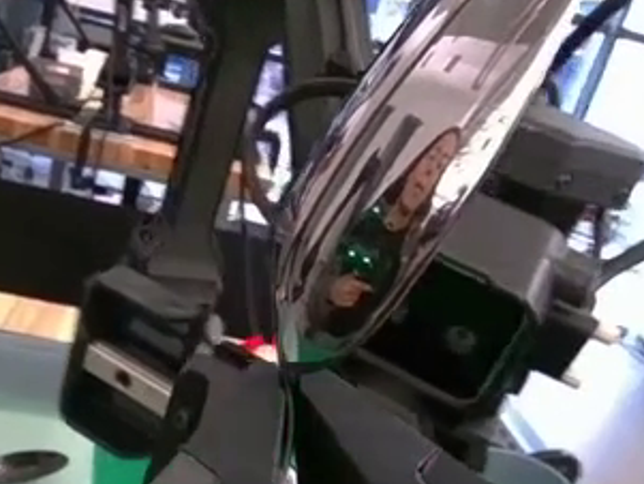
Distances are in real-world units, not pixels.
Length of the straight line joining the spot at (287, 420) and the spot at (531, 339)? Use a full sentence.
The direct distance between the spot at (287, 420) and the spot at (531, 339) works out to 11.0 centimetres.
Length of the straight line joining the spot at (608, 174) and the spot at (345, 455)? Use a full sentence.
The direct distance between the spot at (608, 174) and the spot at (345, 455) works out to 18.4 centimetres.
Length of the straight line joining the spot at (138, 360) and the spot at (403, 482)? Use a full sentence.
The direct distance between the spot at (138, 360) and the spot at (403, 482) works out to 16.5 centimetres.
What's the distance from my viewpoint to the spot at (531, 339)? Use a full sentence.
The spot at (531, 339) has a depth from the camera of 18.3 centimetres.
